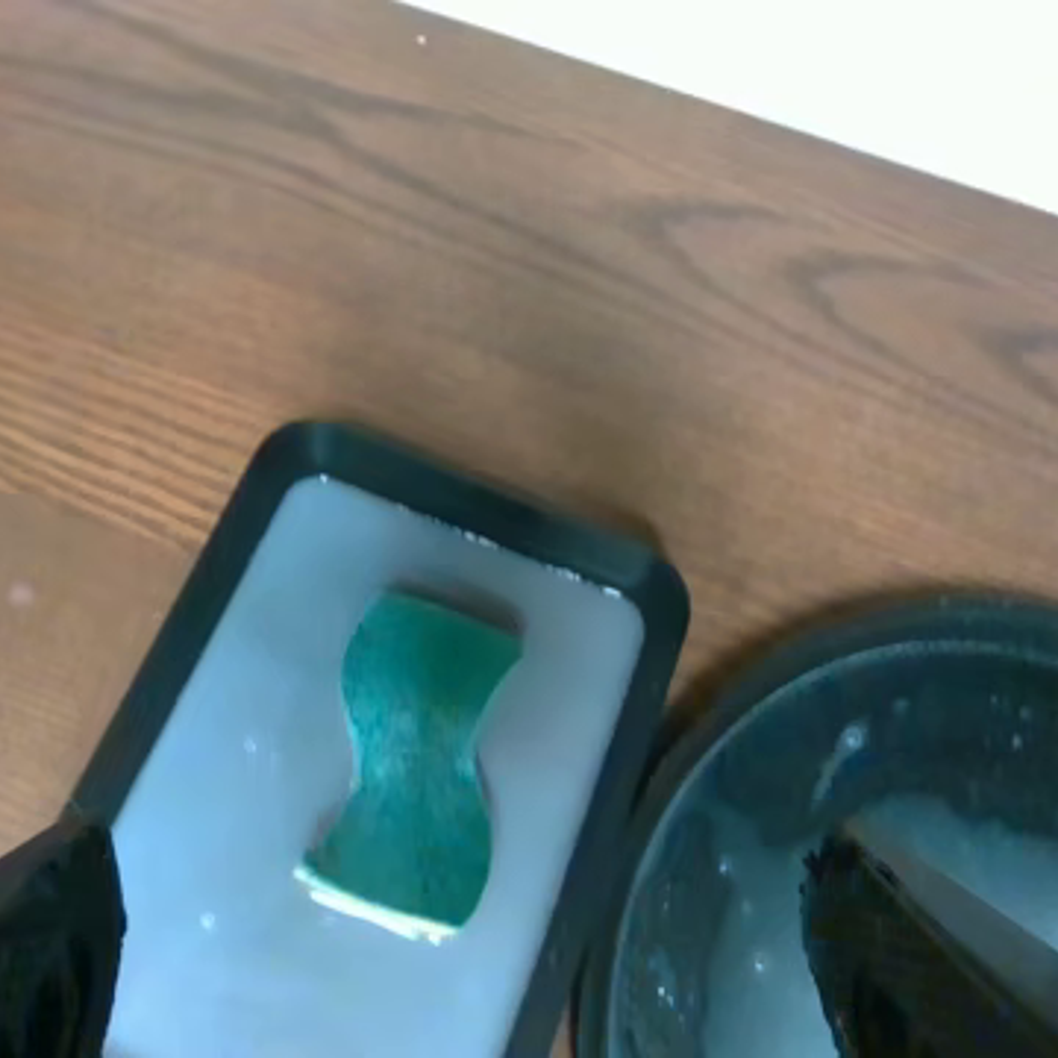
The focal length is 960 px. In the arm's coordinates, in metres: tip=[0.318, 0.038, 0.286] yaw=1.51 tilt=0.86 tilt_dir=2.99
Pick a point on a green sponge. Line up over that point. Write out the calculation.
Green sponge: at (395, 865)
Spot straight below the gripper: (381, 914)
Error right in the picture ≈ 0.004 m
Error up in the picture ≈ 0.016 m
Picture right, in the arm's axes = (cos(yaw), sin(yaw)) = (cos(1.51), sin(1.51)) = (0.061, 0.998)
Picture up, in the arm's axes = (-sin(yaw), cos(yaw)) = (-0.998, 0.061)
Move = error right × picture right + error up × picture up = 0.004 × (0.061, 0.998) + 0.016 × (-0.998, 0.061) = (-0.016, 0.005) m
Goal = tip + move = (0.318, 0.038) + (-0.016, 0.005) = (0.302, 0.043) m
Length of the move = √((-0.016)² + 0.005²) = 0.017 m
Lined up already (within 0.02 m)? 0.017 < 0.02, so yes
